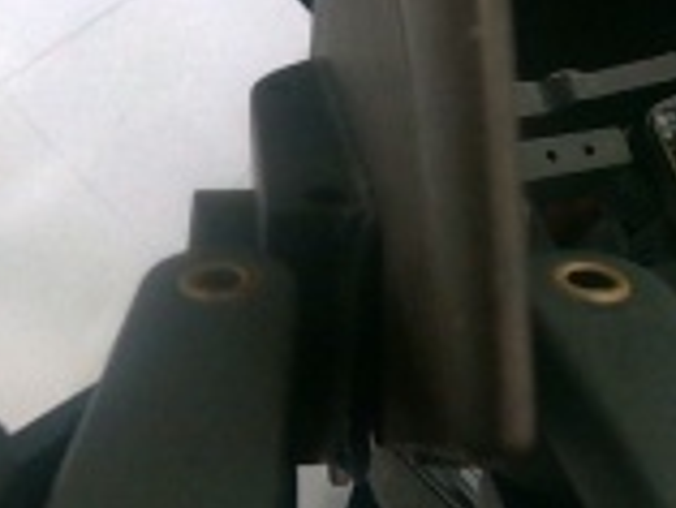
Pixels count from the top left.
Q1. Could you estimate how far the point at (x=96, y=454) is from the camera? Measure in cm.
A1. 6.3 centimetres

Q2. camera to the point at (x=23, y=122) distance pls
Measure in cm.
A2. 32.9 centimetres

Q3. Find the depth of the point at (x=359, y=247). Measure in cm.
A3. 8.9 centimetres

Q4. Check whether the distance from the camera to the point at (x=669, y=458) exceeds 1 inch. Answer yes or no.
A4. yes

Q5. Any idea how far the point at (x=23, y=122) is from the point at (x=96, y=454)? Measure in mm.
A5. 290 millimetres

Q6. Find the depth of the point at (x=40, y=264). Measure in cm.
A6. 30.3 centimetres

